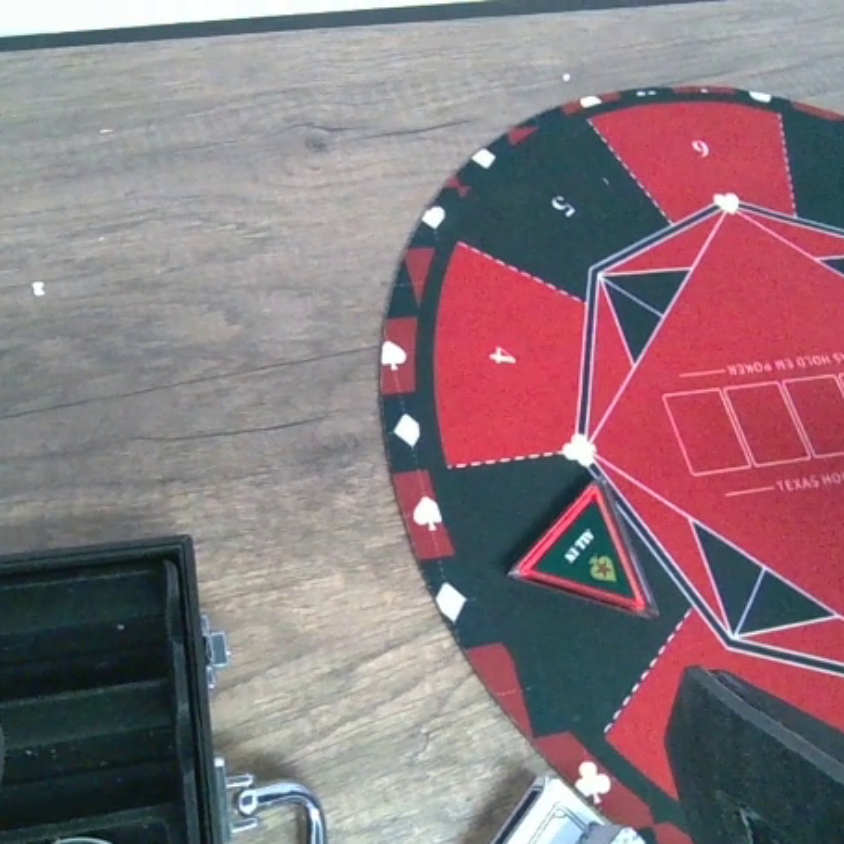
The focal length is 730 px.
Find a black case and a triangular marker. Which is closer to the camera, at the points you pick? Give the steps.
Black case: pixel (82, 639), depth ≈ 29.3 cm
Triangular marker: pixel (579, 557), depth ≈ 34.1 cm
Compare the depths: 29.3 < 34.1
Answer: black case
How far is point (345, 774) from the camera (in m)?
0.295
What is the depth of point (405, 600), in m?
0.326
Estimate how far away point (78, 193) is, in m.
0.386
